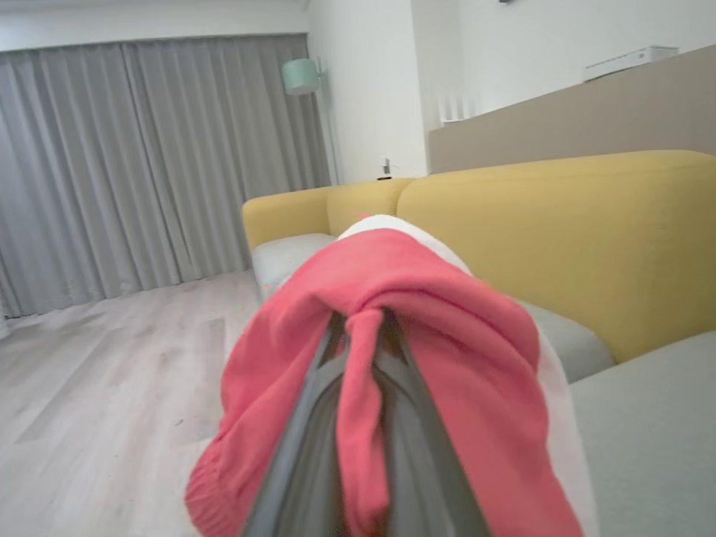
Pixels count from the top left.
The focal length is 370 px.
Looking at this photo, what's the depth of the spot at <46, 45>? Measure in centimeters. Roughly 270.2 cm
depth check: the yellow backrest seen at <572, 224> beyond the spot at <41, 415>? No
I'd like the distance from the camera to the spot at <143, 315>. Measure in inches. Roughly 98.6 in
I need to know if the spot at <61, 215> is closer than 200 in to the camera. Yes
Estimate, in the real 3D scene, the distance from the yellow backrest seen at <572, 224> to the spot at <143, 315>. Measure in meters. Roughly 2.632 m
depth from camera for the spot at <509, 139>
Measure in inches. Roughly 53.8 in
